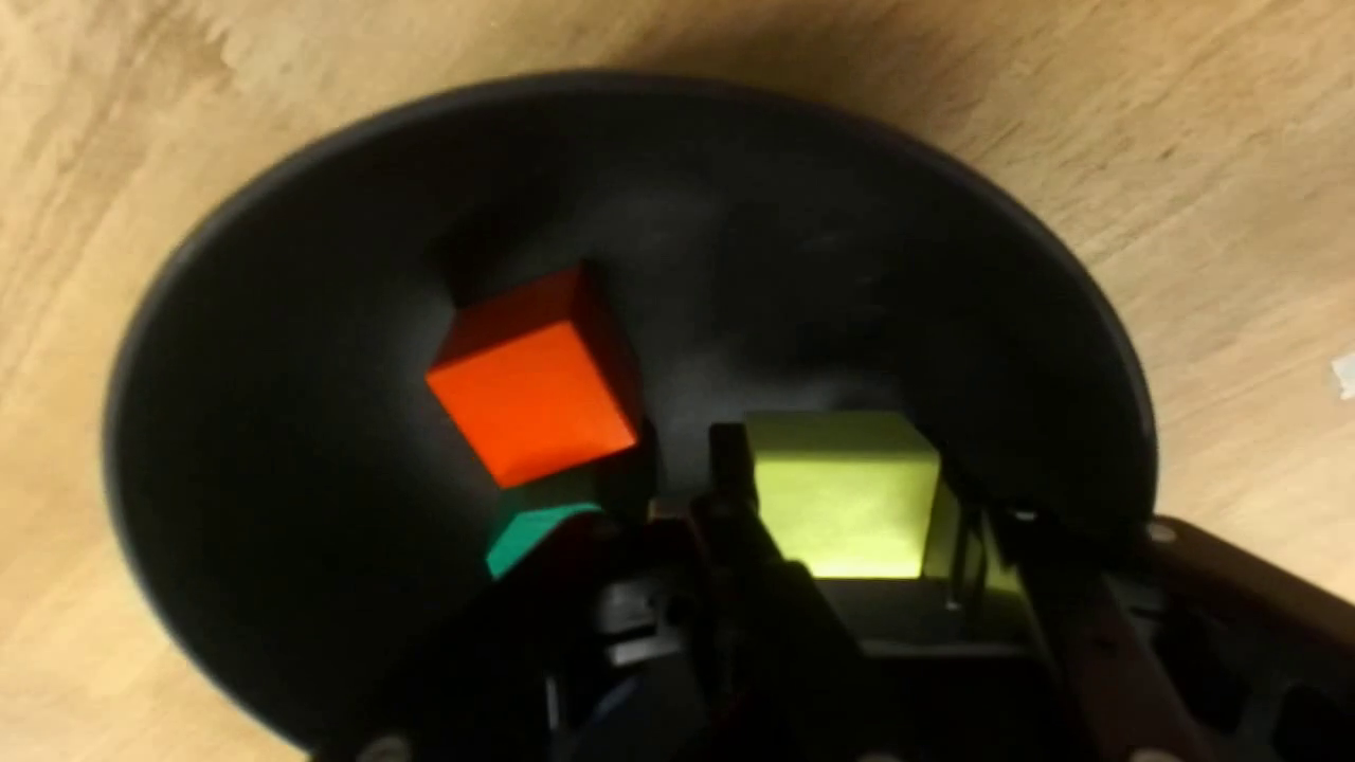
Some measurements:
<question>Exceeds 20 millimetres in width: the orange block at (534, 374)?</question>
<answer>Yes</answer>
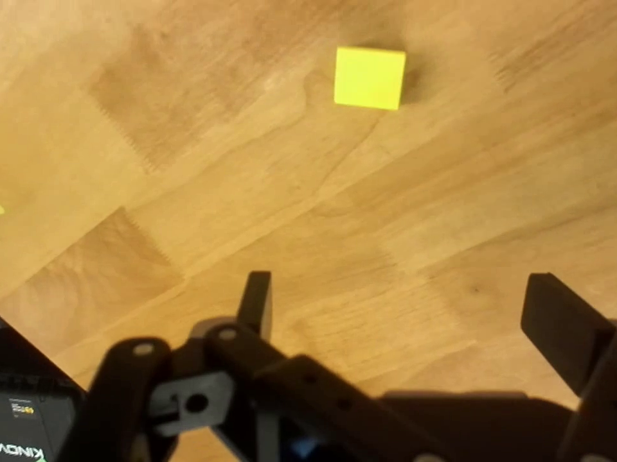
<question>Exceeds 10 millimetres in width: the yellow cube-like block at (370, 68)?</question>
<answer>Yes</answer>
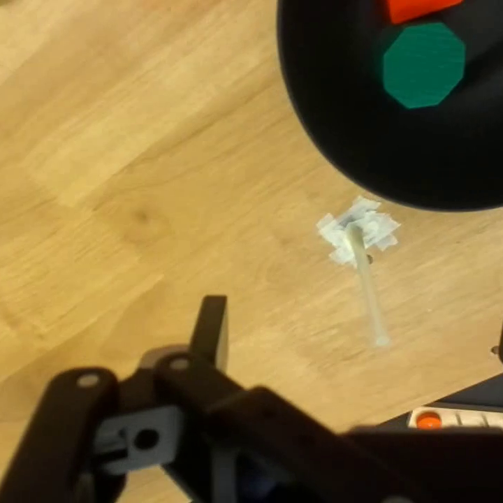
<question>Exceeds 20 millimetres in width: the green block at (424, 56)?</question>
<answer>Yes</answer>
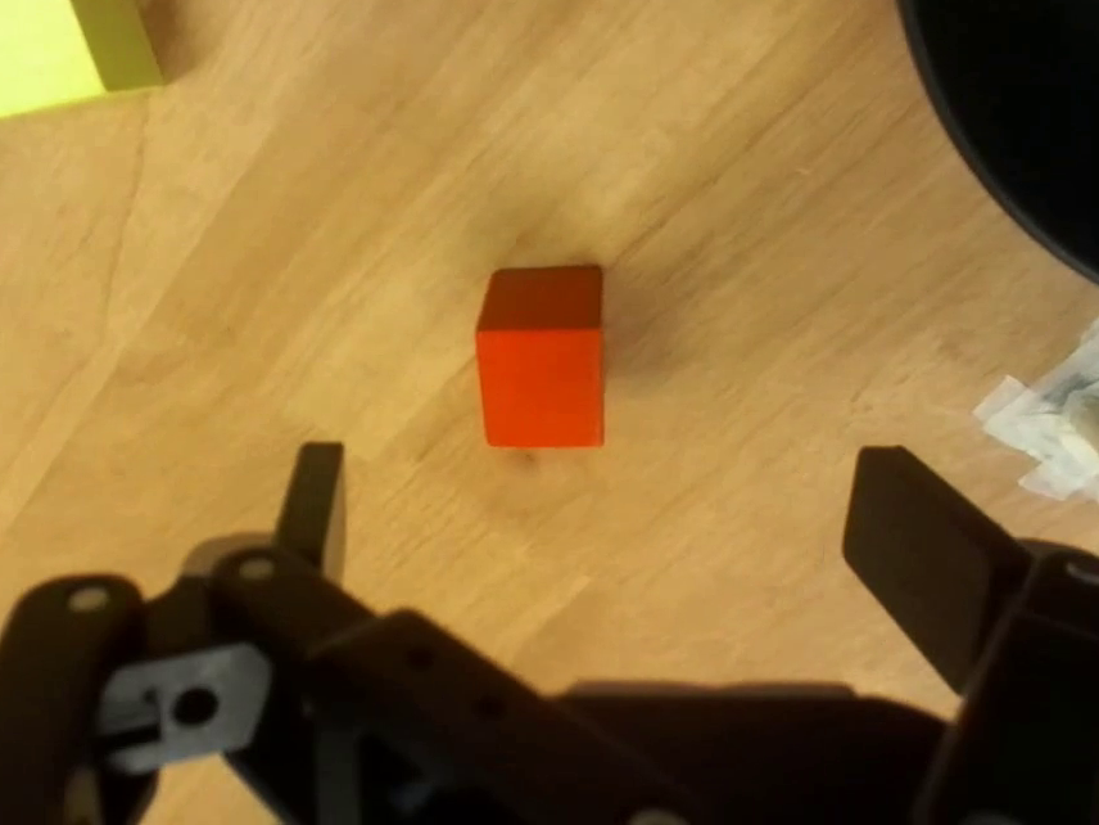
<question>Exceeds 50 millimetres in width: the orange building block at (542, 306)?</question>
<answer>No</answer>
